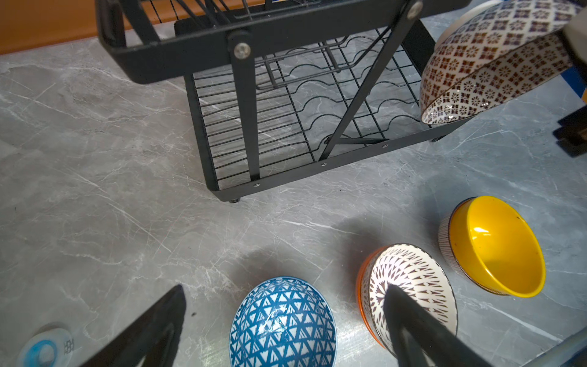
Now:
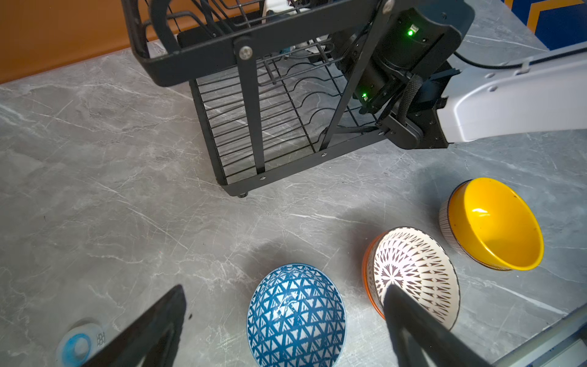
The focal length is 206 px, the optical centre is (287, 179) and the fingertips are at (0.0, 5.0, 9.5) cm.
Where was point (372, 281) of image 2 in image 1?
[366, 299]
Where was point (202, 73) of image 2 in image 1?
[189, 71]
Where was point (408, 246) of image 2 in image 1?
[406, 263]
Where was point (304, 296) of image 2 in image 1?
[293, 310]
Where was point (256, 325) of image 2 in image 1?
[240, 340]
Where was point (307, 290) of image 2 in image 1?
[297, 304]
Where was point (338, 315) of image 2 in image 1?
[328, 334]
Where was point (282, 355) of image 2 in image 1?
out of view
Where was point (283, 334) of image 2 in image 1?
[269, 350]
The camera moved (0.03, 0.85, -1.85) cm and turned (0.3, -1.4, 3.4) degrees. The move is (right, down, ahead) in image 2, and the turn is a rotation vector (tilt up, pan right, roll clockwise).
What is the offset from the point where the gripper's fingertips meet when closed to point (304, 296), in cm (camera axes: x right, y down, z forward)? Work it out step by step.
Same point in image 1: (293, 310)
Lens distortion: small
Corrected for the turn = (293, 310) rotated by (-0.3, 1.4, -3.4) degrees = (306, 311)
Parallax in y = 311 - 296 = 15 px
Pixels from centre = 311 - 179 = 132 px
Depth = (focal length · move down - pixels from centre · move ahead) / parallax = (206 · 0.85 - 132 · (-1.85)) / 15 = (175.1 - (-244.2)) / 15 = 419.3 / 15 = 28.0 cm
Right of the camera ≈ 2.3 cm
Down from the camera ≈ 15.0 cm
Offset = (right, down, depth) - fingertips = (2.3, 15.0, 28.0) - (0.0, 5.0, 9.5) = (2.3, 10.0, 18.5) cm
Would the fingertips close on that exact spot? no
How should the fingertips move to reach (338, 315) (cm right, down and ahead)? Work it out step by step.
Same point in image 1: (328, 334)
Lens distortion: small
Corrected for the turn = (328, 334) rotated by (-0.3, 1.4, -3.4) degrees = (343, 334)
Parallax in y = 334 - 315 = 19 px
Pixels from centre = 334 - 179 = 155 px
Depth = (focal length · move down - pixels from centre · move ahead) / parallax = (206 · 0.85 - 155 · (-1.85)) / 19 = (175.1 - (-286.75)) / 19 = 461.85 / 19 = 24.3 cm
Right of the camera ≈ 6.0 cm
Down from the camera ≈ 15.0 cm
Offset = (right, down, depth) - fingertips = (6.0, 15.0, 24.3) - (0.0, 5.0, 9.5) = (6.0, 10.0, 14.8) cm
Would the fingertips close on that exact spot? no
